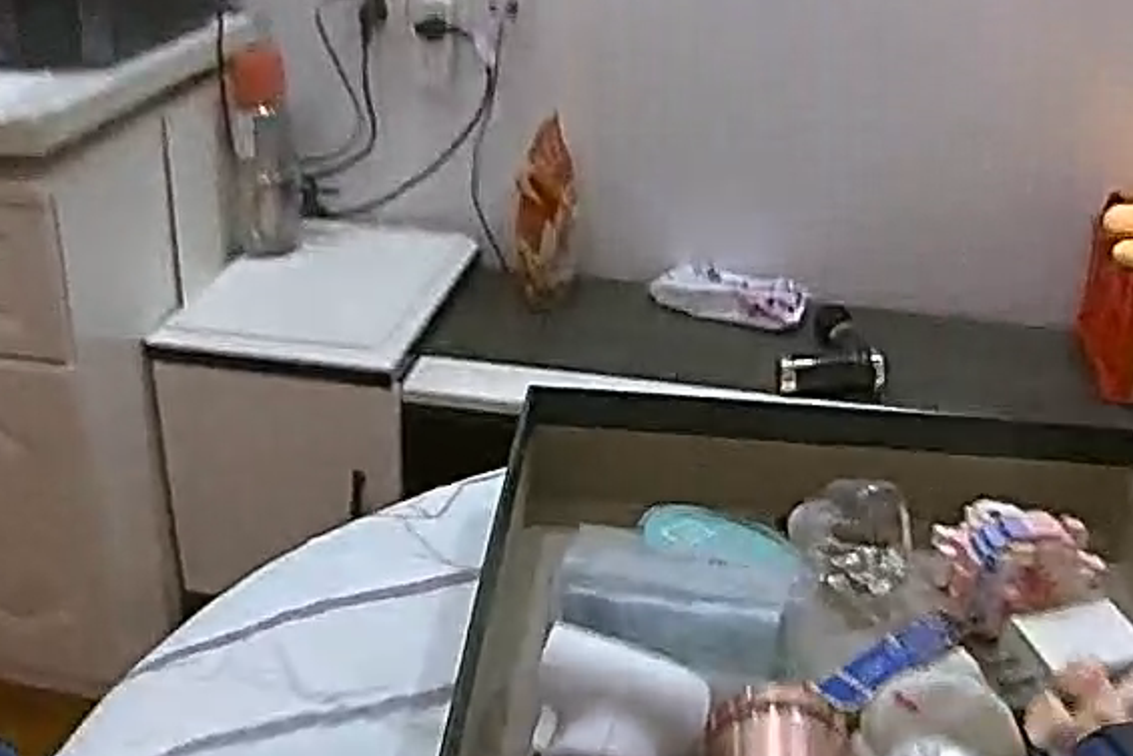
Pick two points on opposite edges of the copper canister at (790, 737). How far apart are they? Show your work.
Actual span: about 4.3 cm
Edges: (704, 737), (845, 737)
Span in pixels = 845 - 704 = 141 px
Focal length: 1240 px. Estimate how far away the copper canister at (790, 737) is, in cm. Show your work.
Distance from the camera = focal length * actual span / span in pixels = 1240 * 4.3 / 141 = 37.8 cm
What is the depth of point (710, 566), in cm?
40.9
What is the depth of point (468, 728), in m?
0.373
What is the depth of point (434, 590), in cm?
49.0
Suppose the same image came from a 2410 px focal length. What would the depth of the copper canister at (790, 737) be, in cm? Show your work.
Distance from the camera = focal length * actual span / span in pixels = 2410 * 4.3 / 141 = 73.5 cm
